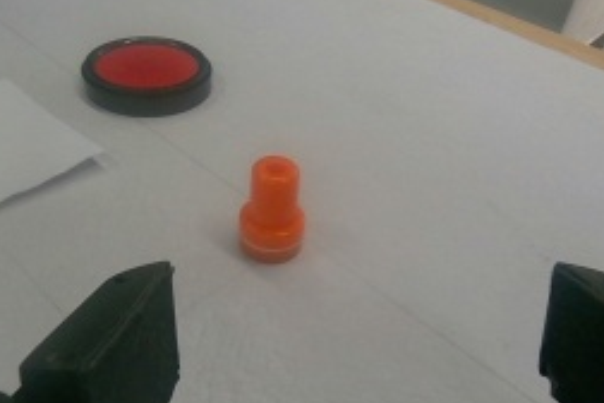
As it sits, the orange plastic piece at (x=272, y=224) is 3.7 centimetres tall.
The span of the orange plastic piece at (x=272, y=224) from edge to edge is 2.3 centimetres.
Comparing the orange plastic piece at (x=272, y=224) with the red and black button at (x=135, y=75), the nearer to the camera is the orange plastic piece.
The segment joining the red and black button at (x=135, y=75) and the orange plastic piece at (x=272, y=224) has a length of 14.2 centimetres.
